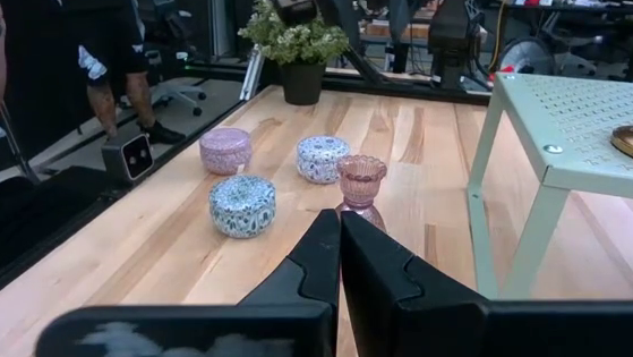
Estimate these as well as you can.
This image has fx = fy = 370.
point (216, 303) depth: 28.4 centimetres
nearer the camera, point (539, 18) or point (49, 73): point (49, 73)
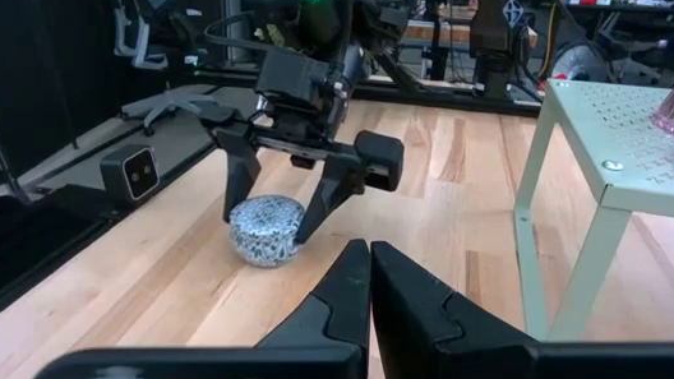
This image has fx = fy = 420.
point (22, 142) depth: 231.5 centimetres
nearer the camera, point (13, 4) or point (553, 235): point (553, 235)
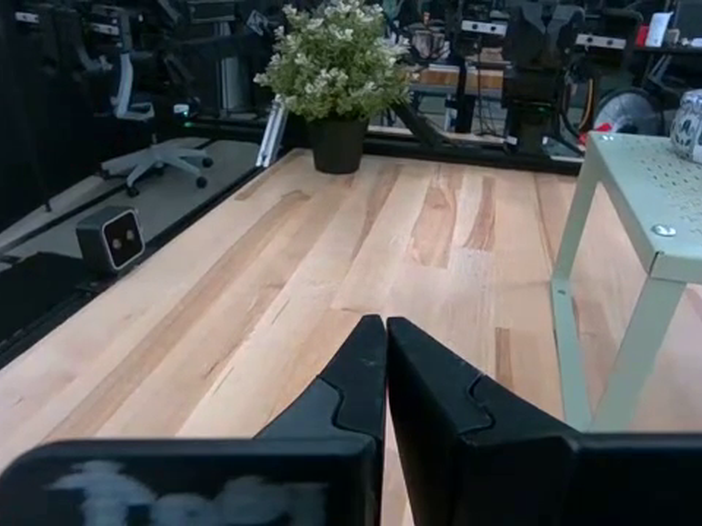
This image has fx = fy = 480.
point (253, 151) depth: 78.9 centimetres
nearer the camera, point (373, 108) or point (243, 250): point (243, 250)
